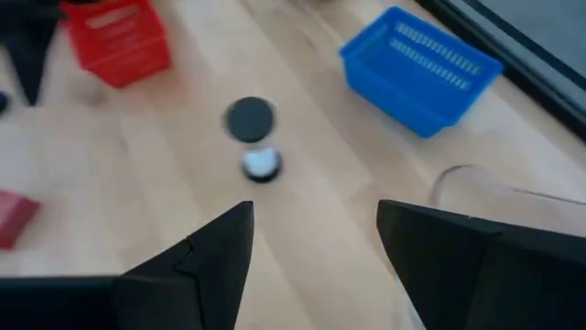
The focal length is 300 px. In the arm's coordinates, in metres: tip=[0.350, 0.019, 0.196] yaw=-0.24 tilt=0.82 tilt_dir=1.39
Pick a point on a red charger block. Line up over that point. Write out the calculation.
Red charger block: at (19, 207)
Spot straight below the gripper: (316, 276)
Error right in the image ≈ -0.315 m
Error up in the image ≈ 0.065 m
Image right, in the arm's axes = (cos(yaw), sin(yaw)) = (cos(-0.24), sin(-0.24)) = (0.971, -0.238)
Image up, in the arm's axes = (-sin(yaw), cos(yaw)) = (0.238, 0.971)
Move = error right × image right + error up × image up = -0.315 × (0.971, -0.238) + 0.065 × (0.238, 0.971) = (-0.290, 0.138) m
Target = tip + move = (0.350, 0.019) + (-0.290, 0.138) = (0.060, 0.157) m
Distance to move = √((-0.290)² + 0.138²) = 0.321 m
Already lined up (within 0.02 m)? 0.321 ≥ 0.02, so no
